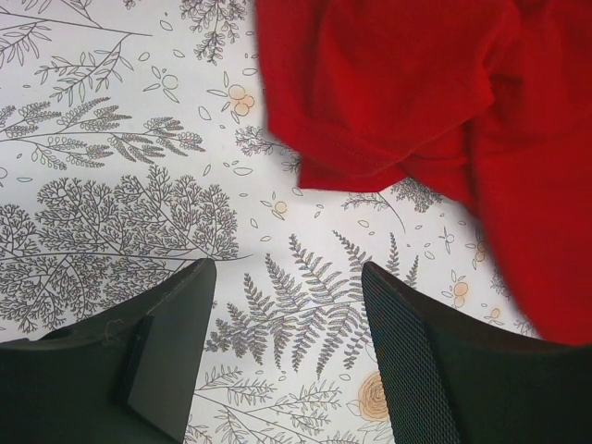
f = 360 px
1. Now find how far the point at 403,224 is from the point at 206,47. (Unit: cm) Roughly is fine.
17 centimetres
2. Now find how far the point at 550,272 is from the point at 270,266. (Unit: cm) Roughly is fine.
22 centimetres
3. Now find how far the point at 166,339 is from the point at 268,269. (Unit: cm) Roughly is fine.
13 centimetres
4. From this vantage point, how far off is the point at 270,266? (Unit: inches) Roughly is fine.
9 inches
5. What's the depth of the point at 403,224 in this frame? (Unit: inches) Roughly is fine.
10 inches
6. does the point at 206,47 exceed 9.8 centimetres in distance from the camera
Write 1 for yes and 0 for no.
1
